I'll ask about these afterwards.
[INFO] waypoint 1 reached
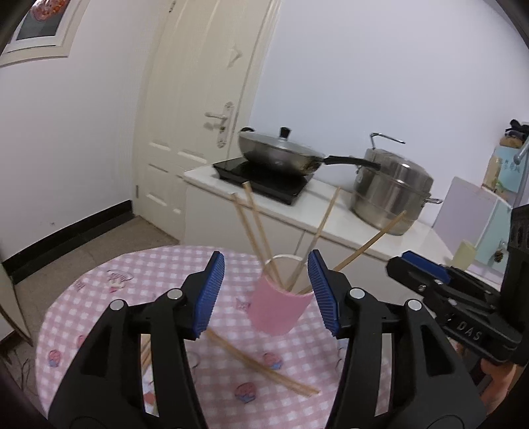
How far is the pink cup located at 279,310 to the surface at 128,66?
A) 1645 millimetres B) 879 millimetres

A

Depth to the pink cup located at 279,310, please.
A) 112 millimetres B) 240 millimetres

B

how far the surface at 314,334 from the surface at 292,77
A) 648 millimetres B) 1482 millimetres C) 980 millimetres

C

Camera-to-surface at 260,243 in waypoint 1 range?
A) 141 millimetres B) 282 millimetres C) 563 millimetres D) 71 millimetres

C

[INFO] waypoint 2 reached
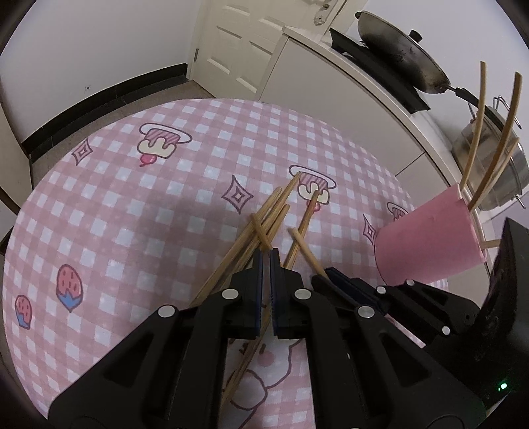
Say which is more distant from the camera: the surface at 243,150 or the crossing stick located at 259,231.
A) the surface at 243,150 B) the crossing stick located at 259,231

A

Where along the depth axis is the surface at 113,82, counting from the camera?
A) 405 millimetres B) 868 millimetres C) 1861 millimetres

B

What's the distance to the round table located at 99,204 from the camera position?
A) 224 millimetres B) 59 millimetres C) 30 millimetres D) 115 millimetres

D

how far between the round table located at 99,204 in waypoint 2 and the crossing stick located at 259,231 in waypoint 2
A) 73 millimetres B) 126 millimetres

B

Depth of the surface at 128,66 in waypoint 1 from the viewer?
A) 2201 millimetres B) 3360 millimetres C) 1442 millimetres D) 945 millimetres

D

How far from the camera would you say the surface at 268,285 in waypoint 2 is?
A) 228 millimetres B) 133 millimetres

B

